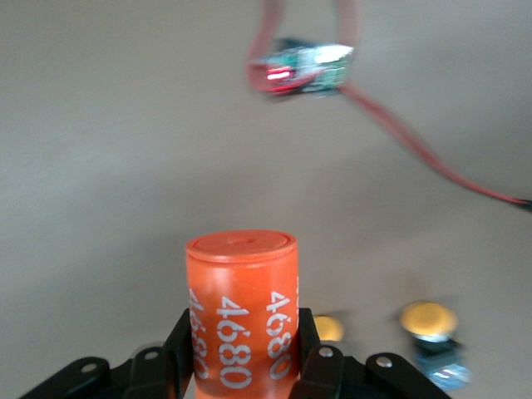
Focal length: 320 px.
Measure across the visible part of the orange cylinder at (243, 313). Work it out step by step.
True size ≈ 4.3 cm
Edges: (189, 315), (297, 313)
Size in the image = √((297 − 189)² + (315 − 313)²) = 108 px
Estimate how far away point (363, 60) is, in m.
0.25
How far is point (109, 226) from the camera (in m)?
0.28
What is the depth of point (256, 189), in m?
0.28
